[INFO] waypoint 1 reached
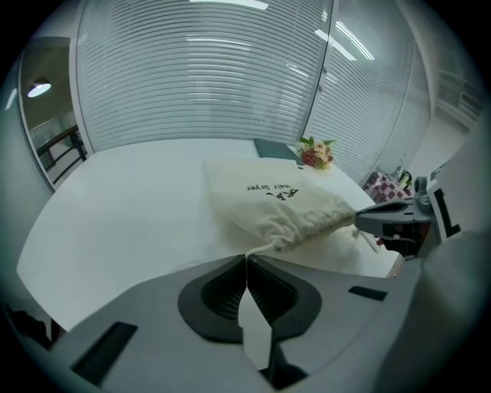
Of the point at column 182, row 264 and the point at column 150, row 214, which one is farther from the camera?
the point at column 150, row 214
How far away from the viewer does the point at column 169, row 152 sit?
32.5 centimetres
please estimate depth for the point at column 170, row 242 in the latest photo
14.0 centimetres
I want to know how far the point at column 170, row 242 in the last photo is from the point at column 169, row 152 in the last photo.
31.6 centimetres
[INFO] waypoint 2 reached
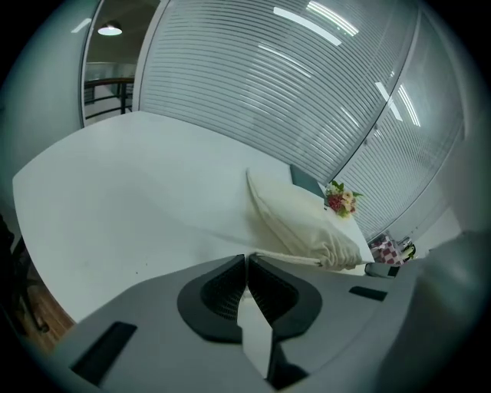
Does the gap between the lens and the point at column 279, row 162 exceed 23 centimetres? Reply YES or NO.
YES
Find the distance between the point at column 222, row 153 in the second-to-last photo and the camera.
35.7 centimetres
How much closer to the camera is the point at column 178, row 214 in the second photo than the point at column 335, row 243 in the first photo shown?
2.5 centimetres
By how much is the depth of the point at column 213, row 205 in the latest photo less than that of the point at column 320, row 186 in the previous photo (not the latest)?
12.4 centimetres
